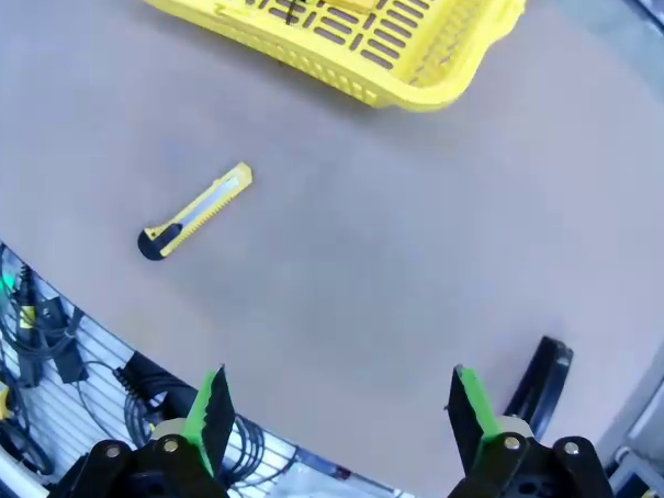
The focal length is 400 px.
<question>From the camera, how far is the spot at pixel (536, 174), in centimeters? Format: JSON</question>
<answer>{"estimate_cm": 37.7}</answer>
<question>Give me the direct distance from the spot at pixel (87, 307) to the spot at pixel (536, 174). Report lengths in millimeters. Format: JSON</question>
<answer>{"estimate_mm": 526}</answer>
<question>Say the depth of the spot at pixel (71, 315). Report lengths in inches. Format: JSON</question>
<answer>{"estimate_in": 22.0}</answer>
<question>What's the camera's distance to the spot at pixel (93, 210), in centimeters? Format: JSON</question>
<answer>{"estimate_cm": 39.4}</answer>
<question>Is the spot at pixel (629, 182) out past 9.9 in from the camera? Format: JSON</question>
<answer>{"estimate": true}</answer>
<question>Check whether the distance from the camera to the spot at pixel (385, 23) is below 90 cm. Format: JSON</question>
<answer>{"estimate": true}</answer>
